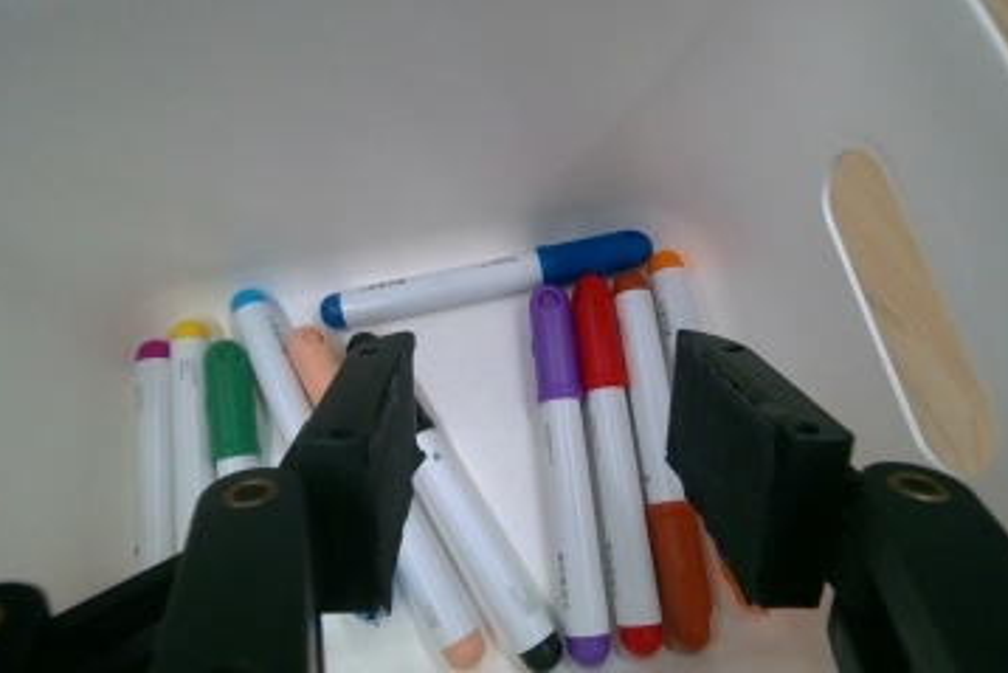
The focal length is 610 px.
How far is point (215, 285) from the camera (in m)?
0.240
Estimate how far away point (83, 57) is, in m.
0.145
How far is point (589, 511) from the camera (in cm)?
21.9
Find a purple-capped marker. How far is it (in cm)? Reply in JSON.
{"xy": [556, 367], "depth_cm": 22.9}
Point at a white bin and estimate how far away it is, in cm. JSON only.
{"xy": [167, 150], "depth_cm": 17.7}
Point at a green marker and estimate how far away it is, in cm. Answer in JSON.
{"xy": [229, 370], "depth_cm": 22.7}
